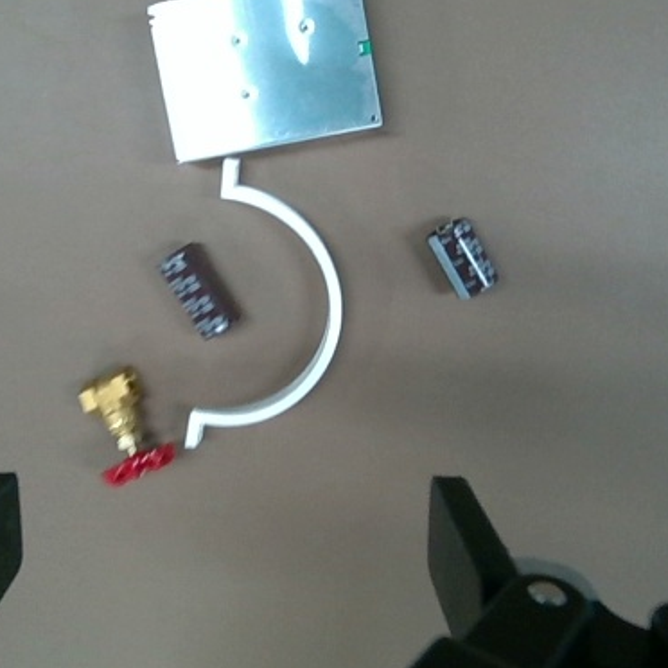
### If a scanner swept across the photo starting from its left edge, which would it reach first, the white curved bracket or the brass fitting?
the brass fitting

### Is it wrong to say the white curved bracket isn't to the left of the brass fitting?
no

